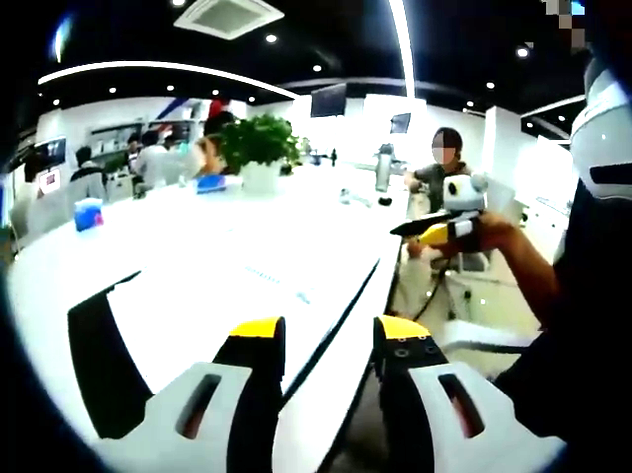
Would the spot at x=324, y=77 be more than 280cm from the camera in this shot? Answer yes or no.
Yes.
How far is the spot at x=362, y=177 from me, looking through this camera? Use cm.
139.0cm.
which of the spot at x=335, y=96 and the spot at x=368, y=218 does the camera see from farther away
The spot at x=335, y=96.
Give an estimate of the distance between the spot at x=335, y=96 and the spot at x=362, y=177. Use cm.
107.2cm.
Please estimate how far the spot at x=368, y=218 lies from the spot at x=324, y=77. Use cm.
533.7cm.
